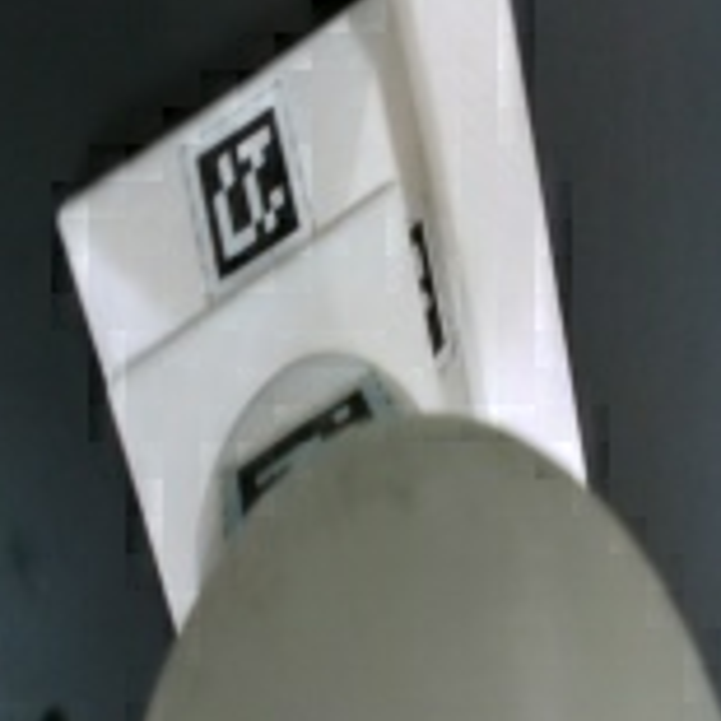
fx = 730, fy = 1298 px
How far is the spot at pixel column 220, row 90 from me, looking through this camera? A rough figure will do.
0.18 m
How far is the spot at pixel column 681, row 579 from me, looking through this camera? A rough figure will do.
0.23 m
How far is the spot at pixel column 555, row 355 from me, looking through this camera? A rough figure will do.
0.17 m
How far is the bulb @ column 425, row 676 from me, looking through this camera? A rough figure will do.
0.06 m
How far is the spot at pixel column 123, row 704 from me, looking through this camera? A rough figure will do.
0.20 m
